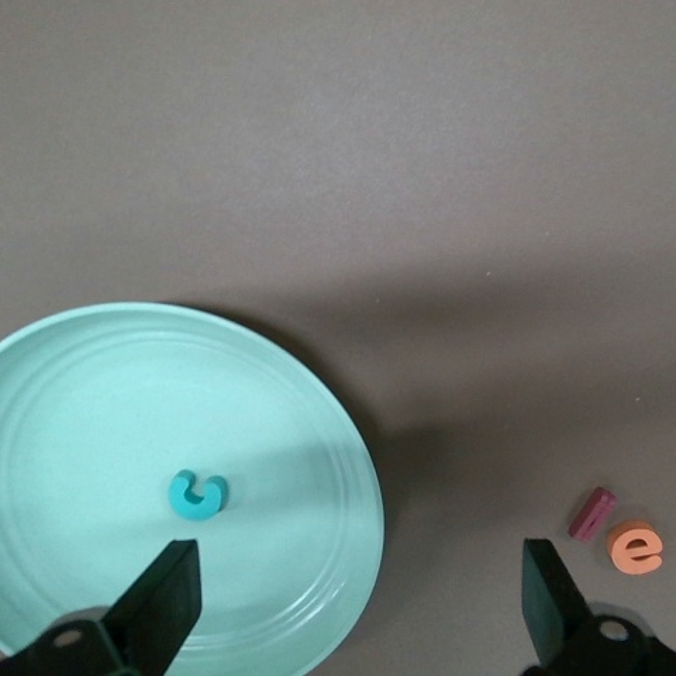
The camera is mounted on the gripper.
Prompt: Which way is the green plate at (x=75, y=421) from the gripper, left or right?
Response: left

Prompt: how far do I still have to push forward to be even with the green plate
Response: 3.3 inches

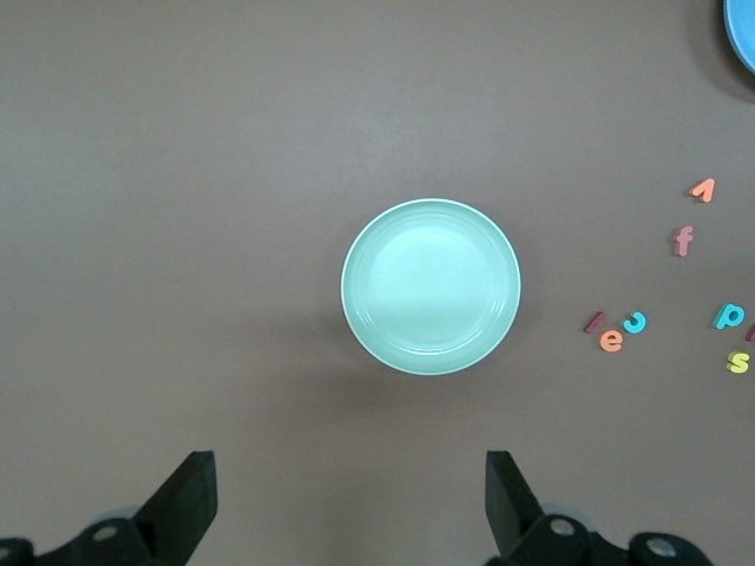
Prompt: Which way is the green plate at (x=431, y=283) from the gripper, left or right?
Response: right

Prompt: how far do I still have to push forward to be even with the green plate
Response: 14.2 inches

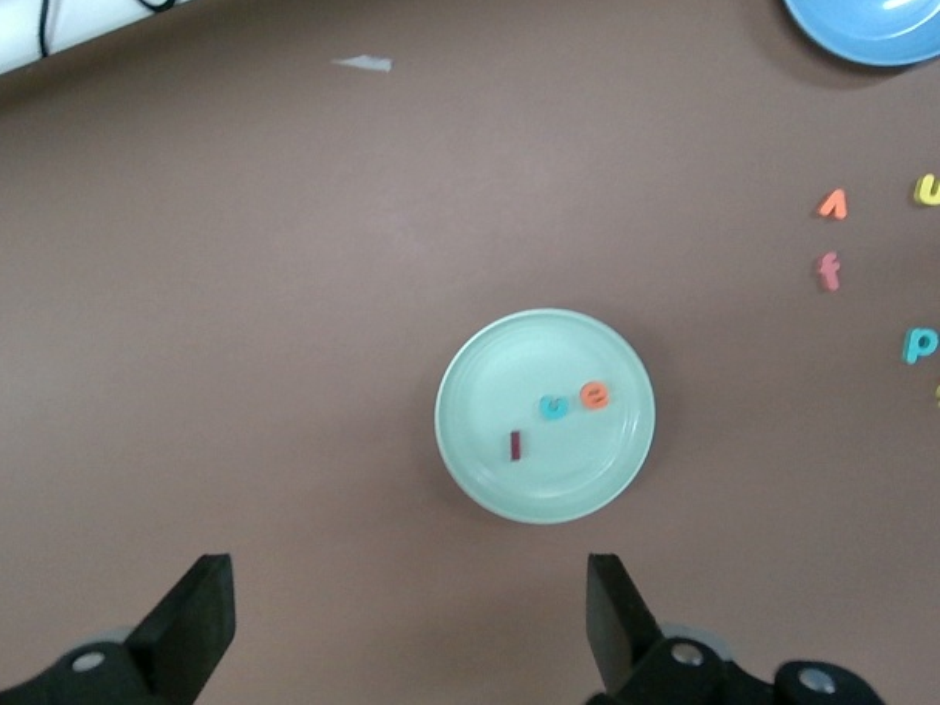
Prompt: Which way is the green plate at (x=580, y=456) from the gripper, left or right?
Response: right

Prompt: how far do I still have to push forward to be even with the green plate
Response: 15.4 inches

